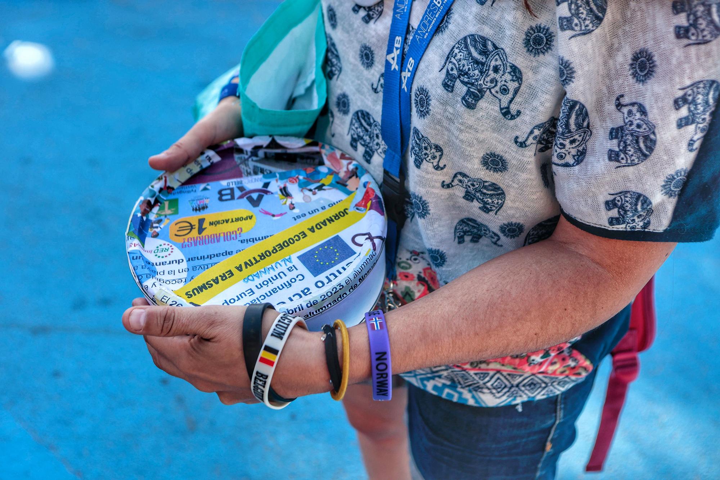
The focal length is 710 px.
[INFO] the black strap clip width across (cm): 1.7
[INFO] the white silicone wristband at <272, 357> physical width (cm): 1.2
[INFO] estimated 3D distance, the black strap clip at <394, 197> to the purple silicone wristband at <379, 355> (cm): 14.1
[INFO] required jaw opening for the purple silicone wristband at <379, 355> (cm): 1.2
[INFO] the gold bangle z-depth (cm): 43.0
